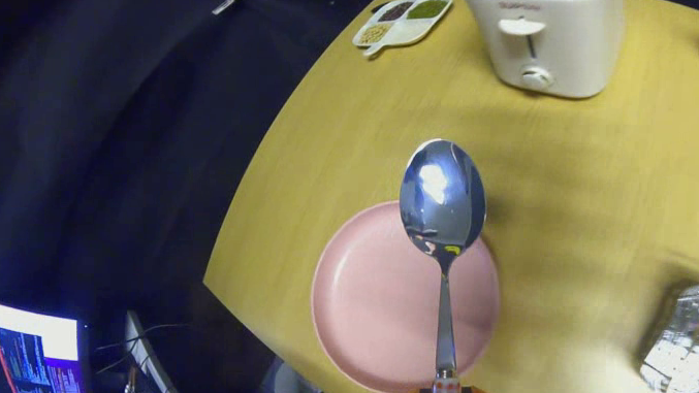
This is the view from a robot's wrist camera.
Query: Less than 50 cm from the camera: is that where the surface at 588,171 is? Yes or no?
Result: yes
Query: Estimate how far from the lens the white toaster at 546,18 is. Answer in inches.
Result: 8.0 in
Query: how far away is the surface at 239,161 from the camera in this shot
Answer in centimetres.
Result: 99.8 cm
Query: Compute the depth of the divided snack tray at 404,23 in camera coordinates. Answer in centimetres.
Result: 51.8 cm
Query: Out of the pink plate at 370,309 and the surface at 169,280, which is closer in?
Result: the pink plate at 370,309
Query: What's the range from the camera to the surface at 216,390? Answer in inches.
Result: 44.0 in
